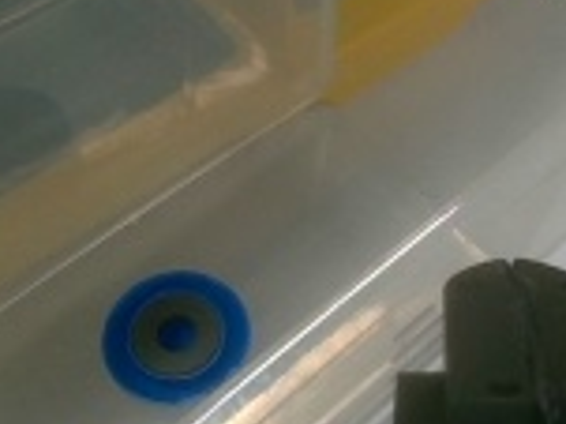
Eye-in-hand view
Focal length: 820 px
Query: From where the camera stands, is the point at (545, 283) or the point at (140, 234) closer?
Result: point at (545, 283)
Query: What's the range from the camera to the point at (155, 204) in cm? Digits only.
Result: 22.5
Query: Need depth of the point at (80, 88) from the camera. Measure in cm. Digits only.
Result: 19.3
Query: What is the distance between the camera and the point at (271, 24) in cm? Digits only.
Result: 21.6
Query: Tell me the distance from the camera to the point at (324, 249). Measure in cm. Digits only.
Result: 21.7
